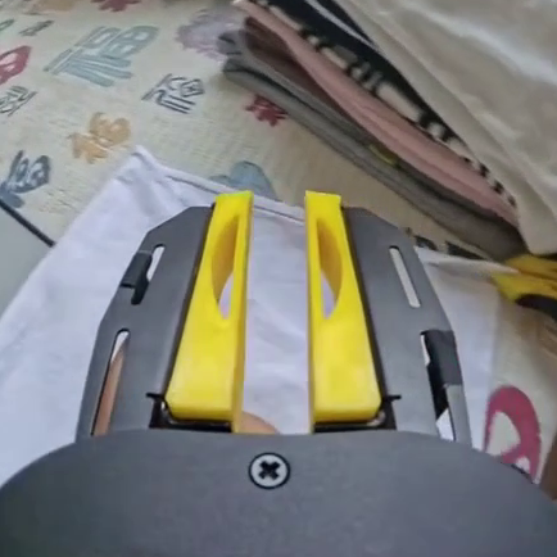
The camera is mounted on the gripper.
camera-to-spot at pixel (x=272, y=386) distance (inches): 11
farthest of the spot at pixel (x=522, y=98) and the spot at pixel (x=195, y=87): spot at pixel (x=195, y=87)
shallower of the spot at pixel (x=113, y=27) and the spot at pixel (x=538, y=46): spot at pixel (x=538, y=46)
depth to the spot at pixel (x=270, y=213) (inches): 14
camera depth of the spot at pixel (x=10, y=256) (inches): 13
the spot at pixel (x=10, y=256) / the spot at pixel (x=113, y=27) distance (inches): 19
